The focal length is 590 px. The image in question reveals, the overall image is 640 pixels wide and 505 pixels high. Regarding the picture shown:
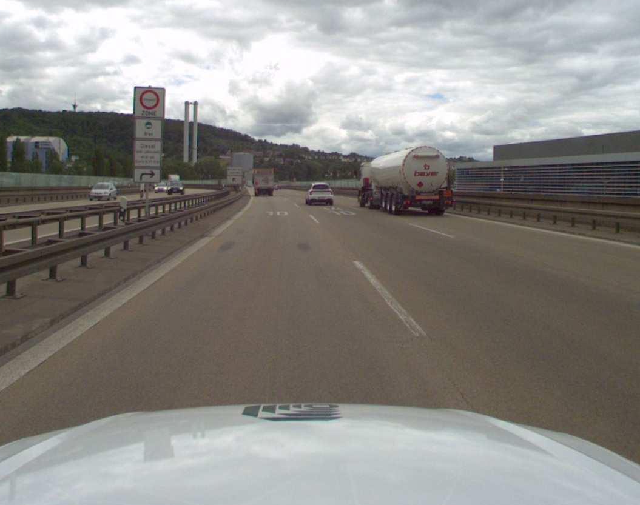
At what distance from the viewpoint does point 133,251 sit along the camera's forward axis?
496 inches

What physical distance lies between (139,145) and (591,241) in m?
12.4

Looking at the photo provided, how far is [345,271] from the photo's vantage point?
1074 centimetres

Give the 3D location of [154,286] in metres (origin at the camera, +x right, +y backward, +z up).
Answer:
(-2.58, -9.09, -0.50)

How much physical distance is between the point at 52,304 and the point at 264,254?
624 centimetres

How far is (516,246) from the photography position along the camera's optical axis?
49.4 feet

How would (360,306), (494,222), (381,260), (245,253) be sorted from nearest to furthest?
1. (360,306)
2. (381,260)
3. (245,253)
4. (494,222)

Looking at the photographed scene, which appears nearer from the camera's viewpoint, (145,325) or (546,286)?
(145,325)

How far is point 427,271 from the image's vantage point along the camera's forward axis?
1069 cm

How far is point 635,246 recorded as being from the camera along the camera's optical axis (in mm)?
14936

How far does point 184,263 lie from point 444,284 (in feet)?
17.3

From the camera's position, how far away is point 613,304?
7.92 m

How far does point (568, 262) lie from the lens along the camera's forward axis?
12.0m

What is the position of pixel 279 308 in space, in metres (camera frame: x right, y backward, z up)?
(-0.53, -7.52, -0.67)

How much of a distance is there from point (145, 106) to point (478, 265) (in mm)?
9670

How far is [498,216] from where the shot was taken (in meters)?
27.1

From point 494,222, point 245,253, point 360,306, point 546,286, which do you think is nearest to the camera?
point 360,306

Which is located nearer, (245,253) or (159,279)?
(159,279)

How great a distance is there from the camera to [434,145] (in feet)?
90.1

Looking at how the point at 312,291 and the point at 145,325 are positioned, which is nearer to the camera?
the point at 145,325

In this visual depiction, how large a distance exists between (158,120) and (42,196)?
3170cm

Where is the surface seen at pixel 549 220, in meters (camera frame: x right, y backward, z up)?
(9.04, -24.04, 1.34)

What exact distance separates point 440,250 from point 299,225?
972 cm
